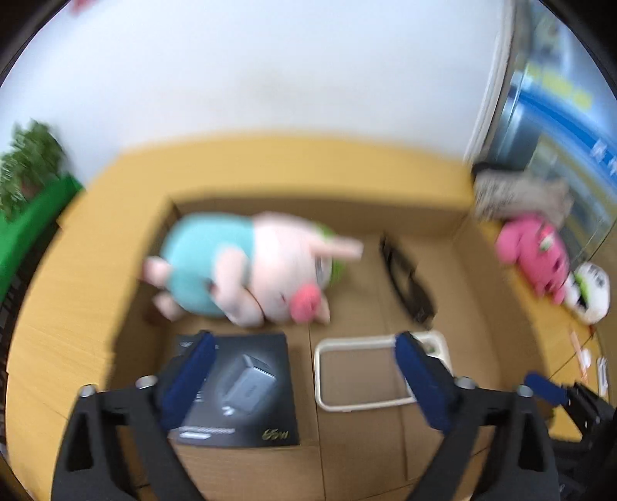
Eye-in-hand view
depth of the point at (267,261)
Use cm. Roughly 22.2 cm from the viewpoint.
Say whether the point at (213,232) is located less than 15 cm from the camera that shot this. no
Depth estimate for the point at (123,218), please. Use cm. Looks like 37.9 cm.
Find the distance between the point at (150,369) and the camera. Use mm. 191 mm, roughly.
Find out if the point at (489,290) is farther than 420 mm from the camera no
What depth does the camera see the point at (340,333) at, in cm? It's about 26.4 cm away.
